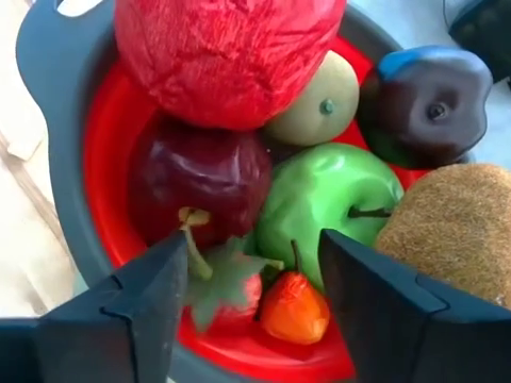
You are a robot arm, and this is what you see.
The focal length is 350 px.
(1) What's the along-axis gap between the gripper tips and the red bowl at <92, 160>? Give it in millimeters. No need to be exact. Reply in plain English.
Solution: The remaining forward travel before the fingers are even with the red bowl at <92, 160> is 31 millimeters.
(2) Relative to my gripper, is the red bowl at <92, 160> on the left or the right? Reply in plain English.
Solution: To bring the tool in line with the red bowl at <92, 160>, nudge it left.
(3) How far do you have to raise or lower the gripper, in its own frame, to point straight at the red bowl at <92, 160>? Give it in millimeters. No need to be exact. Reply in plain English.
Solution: To bring the jaws onto the red bowl at <92, 160> vertically in the wrist view, the gripper should travel 20 millimeters up.
